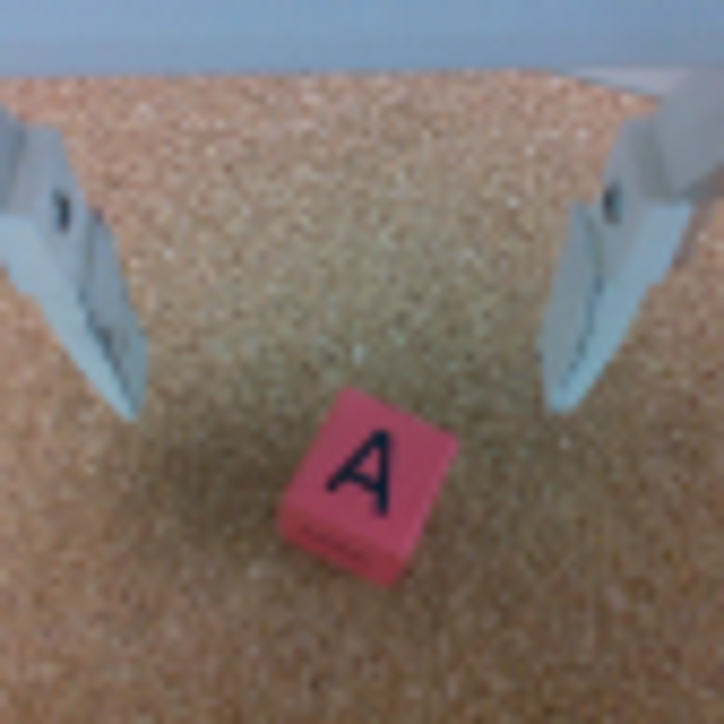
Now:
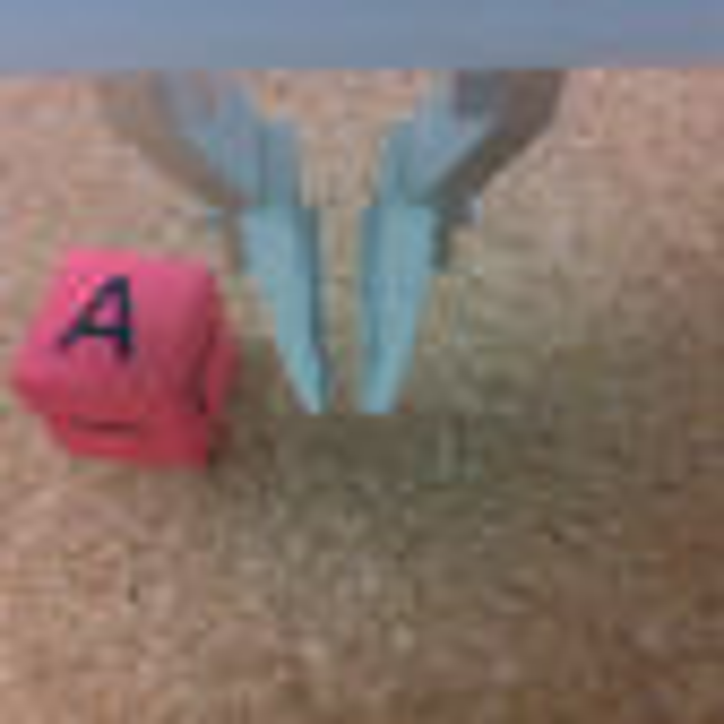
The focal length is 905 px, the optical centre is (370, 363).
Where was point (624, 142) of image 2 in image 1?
out of view
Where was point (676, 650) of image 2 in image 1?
out of view
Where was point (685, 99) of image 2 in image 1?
out of view
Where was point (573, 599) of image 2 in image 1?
out of view
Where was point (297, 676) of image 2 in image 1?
out of view
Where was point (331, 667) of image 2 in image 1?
out of view
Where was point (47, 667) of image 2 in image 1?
out of view
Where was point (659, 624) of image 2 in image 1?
out of view
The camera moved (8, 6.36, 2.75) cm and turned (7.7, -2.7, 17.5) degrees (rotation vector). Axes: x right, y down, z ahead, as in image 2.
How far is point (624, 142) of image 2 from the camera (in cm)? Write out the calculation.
In image 1: out of view, so can't triangulate
Depth ≈ 26.2 cm
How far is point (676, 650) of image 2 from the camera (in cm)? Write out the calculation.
In image 1: out of view, so can't triangulate
Depth ≈ 18.2 cm
